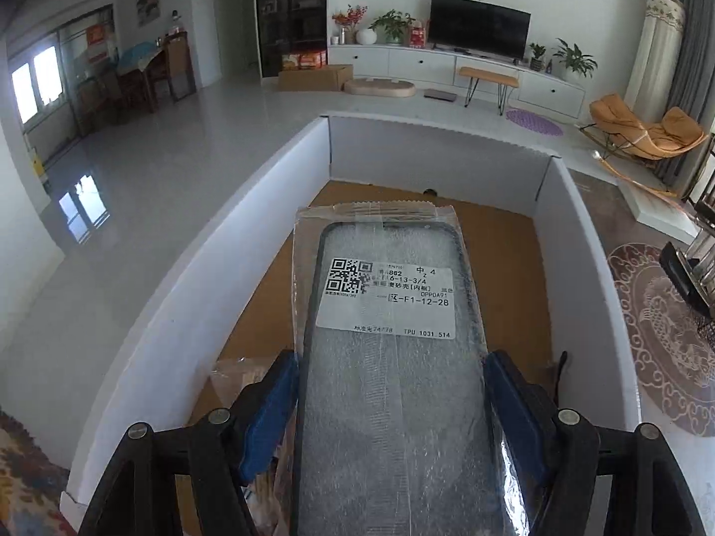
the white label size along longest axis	5.5 cm
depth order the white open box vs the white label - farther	the white open box
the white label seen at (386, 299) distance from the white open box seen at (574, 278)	19.4 cm
